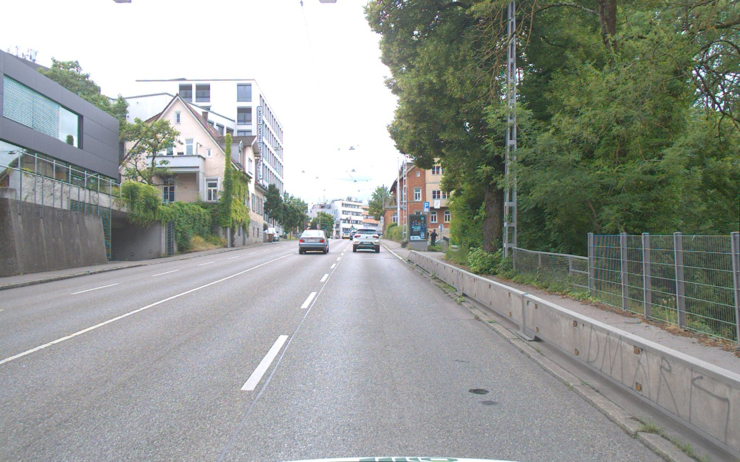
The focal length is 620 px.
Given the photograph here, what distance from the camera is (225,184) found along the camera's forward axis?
5356 centimetres

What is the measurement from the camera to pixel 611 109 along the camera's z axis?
1418 cm

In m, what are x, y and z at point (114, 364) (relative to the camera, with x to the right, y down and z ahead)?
(-2.93, 1.46, 6.97)

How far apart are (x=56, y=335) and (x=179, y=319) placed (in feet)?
6.30

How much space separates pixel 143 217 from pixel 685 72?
30749 mm

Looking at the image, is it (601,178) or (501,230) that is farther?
(501,230)

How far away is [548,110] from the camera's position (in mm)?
19329

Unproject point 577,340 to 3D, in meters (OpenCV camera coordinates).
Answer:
(2.18, 1.18, 6.75)

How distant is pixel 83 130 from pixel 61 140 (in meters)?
3.51

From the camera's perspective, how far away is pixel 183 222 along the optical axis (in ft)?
146

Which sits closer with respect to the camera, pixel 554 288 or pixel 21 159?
pixel 554 288

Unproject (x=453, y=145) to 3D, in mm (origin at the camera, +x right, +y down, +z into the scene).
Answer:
(2977, -3012, 23979)

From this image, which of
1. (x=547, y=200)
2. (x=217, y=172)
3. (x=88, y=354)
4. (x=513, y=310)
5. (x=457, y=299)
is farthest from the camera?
(x=217, y=172)

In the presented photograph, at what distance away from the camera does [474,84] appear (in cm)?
1934

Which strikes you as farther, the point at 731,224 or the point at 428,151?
the point at 428,151

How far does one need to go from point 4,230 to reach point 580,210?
1817cm

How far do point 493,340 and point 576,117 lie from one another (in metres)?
10.8

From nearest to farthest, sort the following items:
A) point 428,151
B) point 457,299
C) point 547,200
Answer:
point 457,299 → point 547,200 → point 428,151

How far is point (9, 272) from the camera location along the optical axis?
808 inches

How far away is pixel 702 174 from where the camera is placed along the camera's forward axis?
19417 mm

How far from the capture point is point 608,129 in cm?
1512

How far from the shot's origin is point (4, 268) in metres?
20.3

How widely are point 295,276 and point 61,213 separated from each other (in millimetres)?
11616
